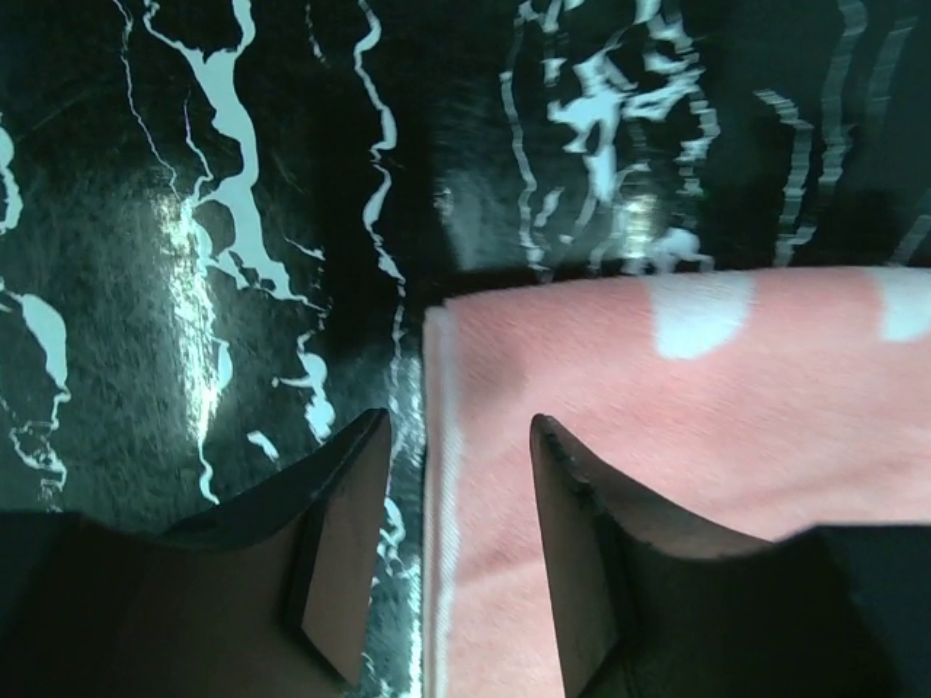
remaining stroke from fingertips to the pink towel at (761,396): 3.5 centimetres.
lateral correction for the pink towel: Right.
